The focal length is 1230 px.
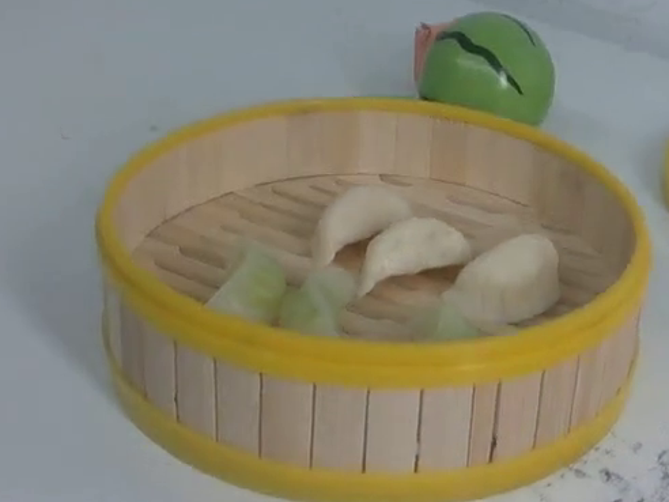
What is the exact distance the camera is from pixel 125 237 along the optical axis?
51.6 cm

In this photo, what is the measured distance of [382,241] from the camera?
0.521 metres

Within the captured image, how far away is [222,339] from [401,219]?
15.2cm

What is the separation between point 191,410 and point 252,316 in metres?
0.043

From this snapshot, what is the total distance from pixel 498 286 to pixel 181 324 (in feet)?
0.436

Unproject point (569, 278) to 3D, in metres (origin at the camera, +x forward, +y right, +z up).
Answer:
(0.524, 0.101, -0.011)

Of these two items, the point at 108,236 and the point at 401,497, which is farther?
the point at 108,236

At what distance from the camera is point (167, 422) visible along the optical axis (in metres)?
0.475

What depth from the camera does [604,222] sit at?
53.7cm

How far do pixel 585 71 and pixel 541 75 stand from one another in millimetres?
170

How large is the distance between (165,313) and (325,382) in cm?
6.7

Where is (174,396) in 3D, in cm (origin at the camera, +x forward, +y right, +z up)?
(46.7, -5.9, -5.4)

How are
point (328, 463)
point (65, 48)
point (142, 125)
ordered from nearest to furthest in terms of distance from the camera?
point (328, 463) → point (142, 125) → point (65, 48)

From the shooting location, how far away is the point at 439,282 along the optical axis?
1.709 feet

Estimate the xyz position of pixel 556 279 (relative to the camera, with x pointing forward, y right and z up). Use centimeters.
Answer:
(51.0, 9.3, -1.2)

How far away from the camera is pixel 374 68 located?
32.89 inches

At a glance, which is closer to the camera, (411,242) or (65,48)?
(411,242)

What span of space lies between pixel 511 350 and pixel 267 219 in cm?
17.8

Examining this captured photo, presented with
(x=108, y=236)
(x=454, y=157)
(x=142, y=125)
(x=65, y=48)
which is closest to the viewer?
(x=108, y=236)

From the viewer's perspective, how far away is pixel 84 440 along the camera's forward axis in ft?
1.611

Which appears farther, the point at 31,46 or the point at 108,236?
the point at 31,46

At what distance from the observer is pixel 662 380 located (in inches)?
20.62

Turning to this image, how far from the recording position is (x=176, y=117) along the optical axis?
30.09 inches
